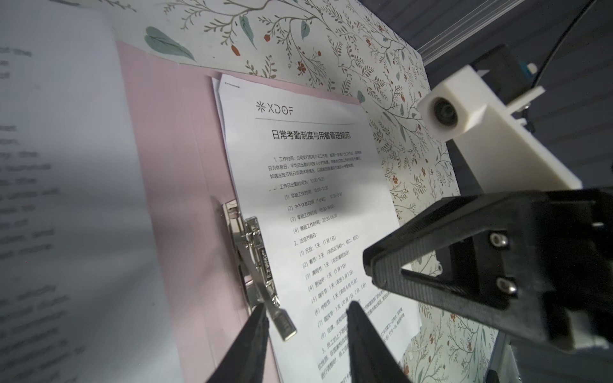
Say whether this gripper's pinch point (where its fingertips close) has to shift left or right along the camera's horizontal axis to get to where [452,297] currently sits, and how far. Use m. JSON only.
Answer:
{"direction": "right", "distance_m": 0.077}

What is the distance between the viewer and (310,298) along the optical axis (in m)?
0.184

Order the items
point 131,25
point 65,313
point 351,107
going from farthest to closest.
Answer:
point 351,107 > point 131,25 > point 65,313

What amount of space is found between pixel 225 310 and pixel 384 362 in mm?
115

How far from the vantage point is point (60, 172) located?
10.5 cm

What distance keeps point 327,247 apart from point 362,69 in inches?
11.53

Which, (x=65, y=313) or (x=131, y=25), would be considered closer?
(x=65, y=313)

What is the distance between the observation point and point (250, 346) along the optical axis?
0.068m

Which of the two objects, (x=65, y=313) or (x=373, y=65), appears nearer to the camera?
(x=65, y=313)

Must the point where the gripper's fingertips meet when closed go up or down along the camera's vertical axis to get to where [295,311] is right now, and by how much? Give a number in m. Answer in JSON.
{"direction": "down", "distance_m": 0.039}

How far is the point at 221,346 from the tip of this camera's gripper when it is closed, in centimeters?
8.0

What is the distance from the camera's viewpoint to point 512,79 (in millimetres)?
119

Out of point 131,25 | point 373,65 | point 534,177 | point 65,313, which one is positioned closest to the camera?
point 65,313

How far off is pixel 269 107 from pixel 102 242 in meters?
0.150

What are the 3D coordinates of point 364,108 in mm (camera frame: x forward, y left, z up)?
(333, -90, 121)

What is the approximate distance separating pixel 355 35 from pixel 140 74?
0.351m

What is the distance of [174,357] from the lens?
120 mm

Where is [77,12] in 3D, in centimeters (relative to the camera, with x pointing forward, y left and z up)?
(12.6, 13.5, 9.9)

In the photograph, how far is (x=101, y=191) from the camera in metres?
0.114

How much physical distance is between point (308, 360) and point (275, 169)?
0.487ft

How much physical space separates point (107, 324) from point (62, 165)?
77 millimetres

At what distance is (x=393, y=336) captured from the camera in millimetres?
250

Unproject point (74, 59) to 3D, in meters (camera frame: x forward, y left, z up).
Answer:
(0.119, 0.129, 0.069)

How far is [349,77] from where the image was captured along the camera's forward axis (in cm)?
32.4

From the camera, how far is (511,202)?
0.103 metres

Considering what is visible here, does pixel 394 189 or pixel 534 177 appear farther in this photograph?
pixel 394 189

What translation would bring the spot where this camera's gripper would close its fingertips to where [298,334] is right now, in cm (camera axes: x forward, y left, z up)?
(7.5, 0.6, -5.5)
